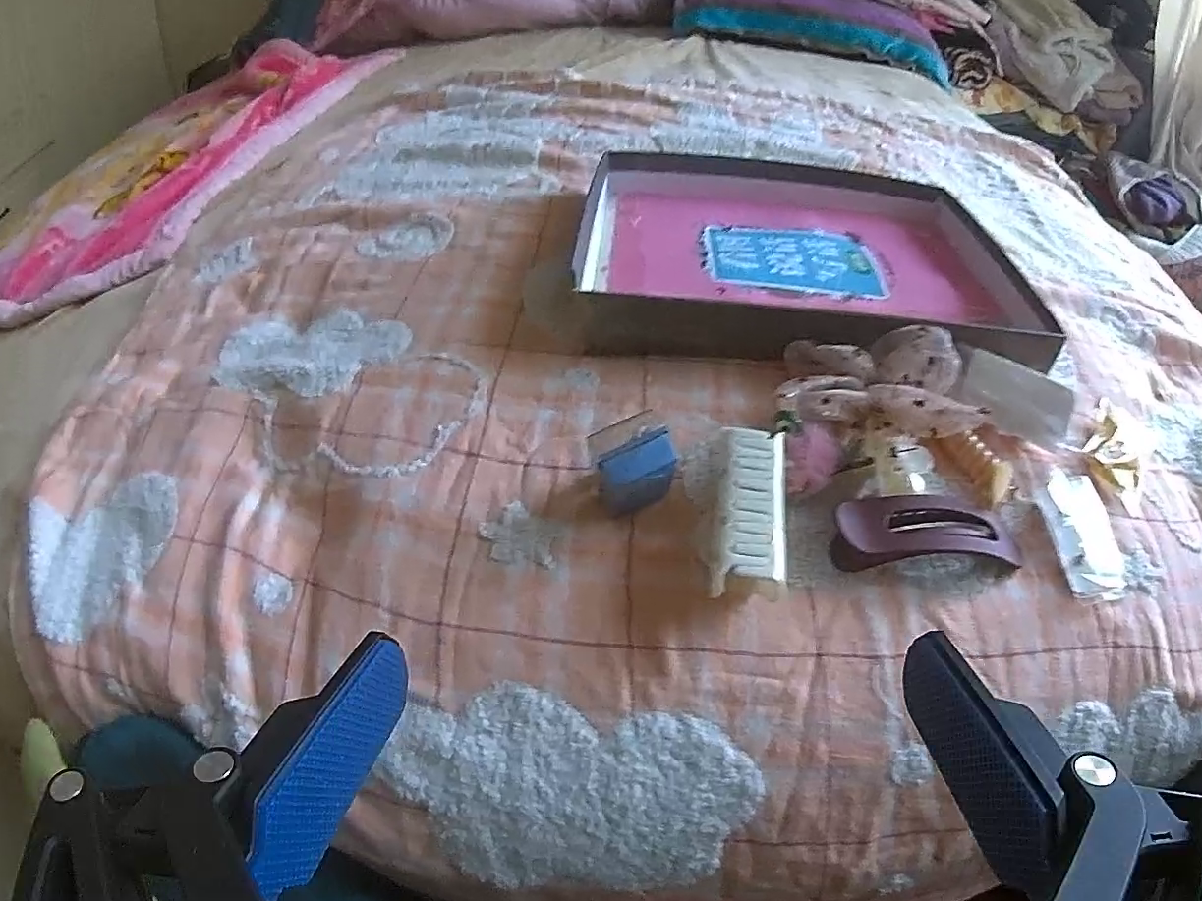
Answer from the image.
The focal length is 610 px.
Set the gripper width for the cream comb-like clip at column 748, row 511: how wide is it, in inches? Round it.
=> 1 inch
